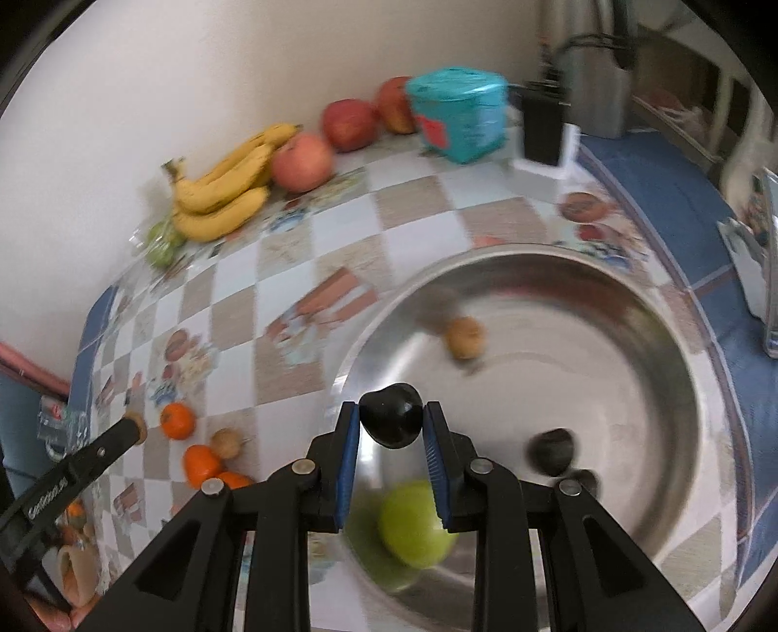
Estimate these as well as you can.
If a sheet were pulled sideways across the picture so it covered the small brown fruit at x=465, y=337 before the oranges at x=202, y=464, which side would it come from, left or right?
right
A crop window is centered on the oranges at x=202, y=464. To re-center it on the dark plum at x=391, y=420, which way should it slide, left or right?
right
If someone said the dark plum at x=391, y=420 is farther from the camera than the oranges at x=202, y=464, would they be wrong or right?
wrong
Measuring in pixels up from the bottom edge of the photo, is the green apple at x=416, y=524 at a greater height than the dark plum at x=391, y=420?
no
